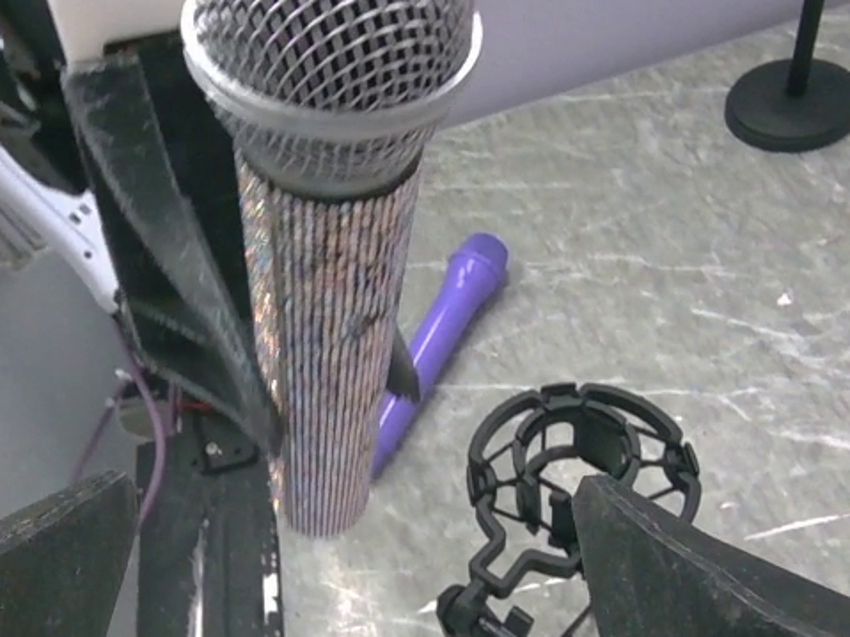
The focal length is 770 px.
(1) gripper pushed 2.6 centimeters where it points... still short of the glitter mic located at (327, 52)?
Solution: yes
